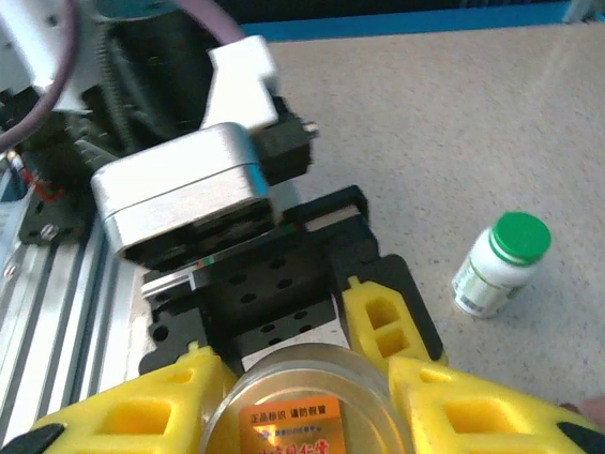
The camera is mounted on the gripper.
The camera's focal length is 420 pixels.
**Question:** From this vantage point, how far off is pixel (x=550, y=127)?
**Answer:** approx. 0.519m

**Question:** distance camera pixel (x=499, y=192)
**Answer:** approx. 0.462m

**Question:** Is pixel (x=544, y=41) farther from the camera than pixel (x=579, y=280), or is it the other way around?
**Answer:** pixel (x=544, y=41)

**Question:** please estimate depth for pixel (x=247, y=242)
**Answer:** approx. 0.164m

